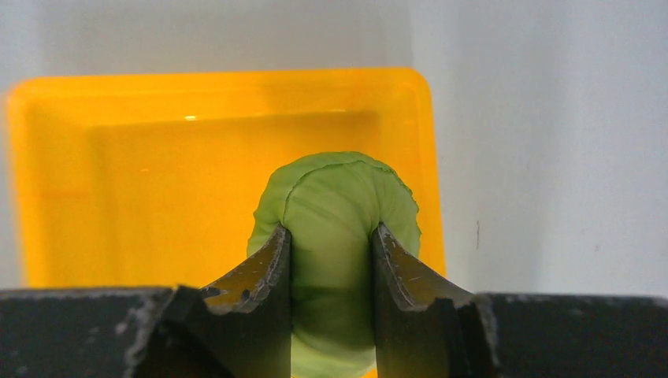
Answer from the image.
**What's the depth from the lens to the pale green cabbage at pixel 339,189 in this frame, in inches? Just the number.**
5.4

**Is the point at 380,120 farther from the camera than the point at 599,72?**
No.

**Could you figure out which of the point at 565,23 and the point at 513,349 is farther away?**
point at 565,23

